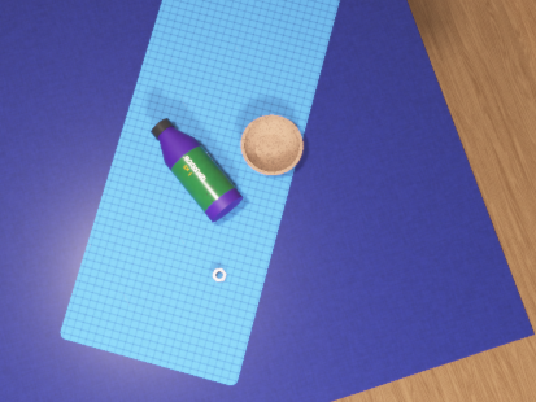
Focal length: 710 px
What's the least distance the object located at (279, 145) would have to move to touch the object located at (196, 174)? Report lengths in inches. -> 1.3
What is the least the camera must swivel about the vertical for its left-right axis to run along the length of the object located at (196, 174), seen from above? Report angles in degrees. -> 51
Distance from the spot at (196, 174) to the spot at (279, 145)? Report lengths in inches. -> 5.1
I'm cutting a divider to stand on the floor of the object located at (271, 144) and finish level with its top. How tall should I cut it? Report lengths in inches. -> 0.7
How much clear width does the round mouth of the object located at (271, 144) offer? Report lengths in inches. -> 2.9
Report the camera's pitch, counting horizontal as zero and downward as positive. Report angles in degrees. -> 77
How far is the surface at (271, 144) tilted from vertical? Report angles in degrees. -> 90
